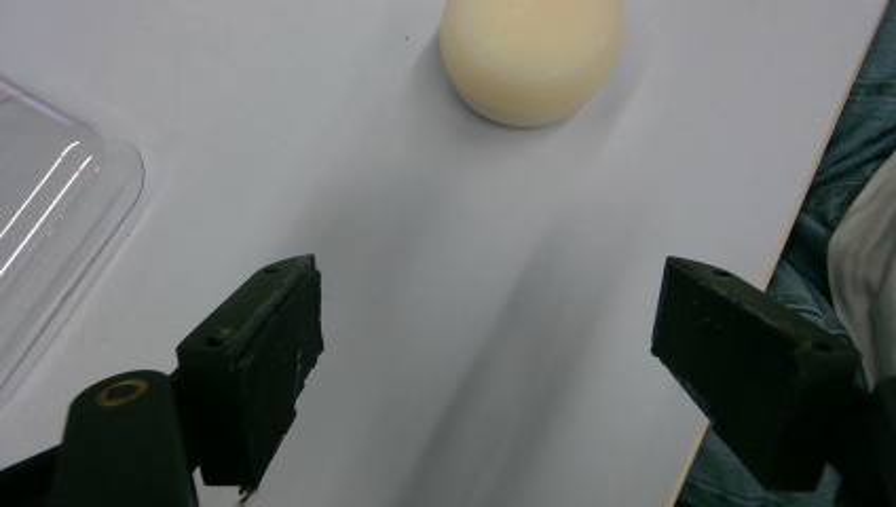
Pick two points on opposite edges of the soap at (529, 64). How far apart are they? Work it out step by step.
True span ≈ 6.2 cm
Endpoints: (444, 64), (613, 64)
Span in pixels = 613 − 444 = 169 px
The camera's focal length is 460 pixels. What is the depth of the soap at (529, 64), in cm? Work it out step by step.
Distance = focal length × true span / span in pixels = 460 × 6.2 / 169 = 16.9 cm
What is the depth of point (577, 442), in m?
0.165
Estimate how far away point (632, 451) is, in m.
0.163
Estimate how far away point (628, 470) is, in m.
0.161
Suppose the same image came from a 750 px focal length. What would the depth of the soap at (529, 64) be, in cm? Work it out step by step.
Distance = focal length × true span / span in pixels = 750 × 6.2 / 169 = 27.5 cm
